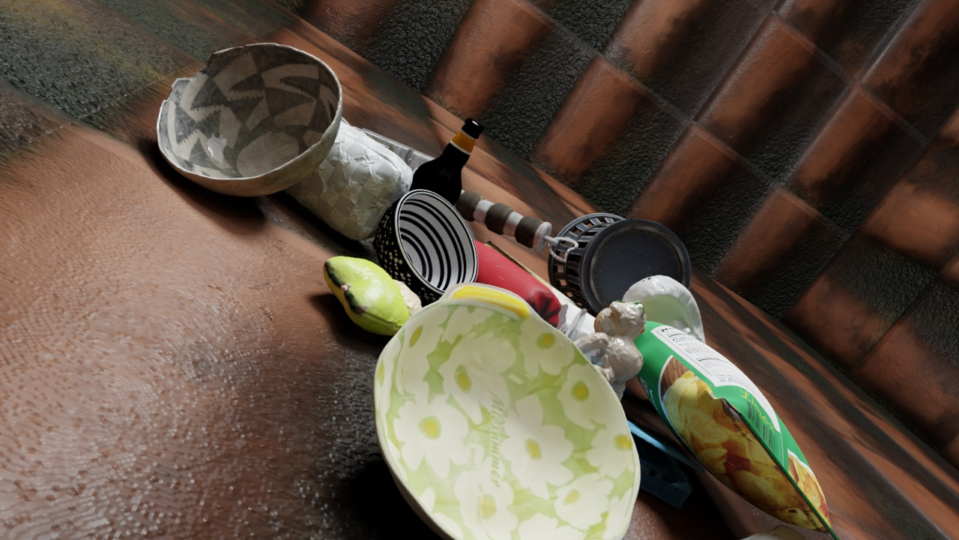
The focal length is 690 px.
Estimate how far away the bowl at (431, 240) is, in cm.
73.2
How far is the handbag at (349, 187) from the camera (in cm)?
77.9
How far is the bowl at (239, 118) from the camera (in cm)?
68.4
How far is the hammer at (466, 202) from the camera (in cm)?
90.4
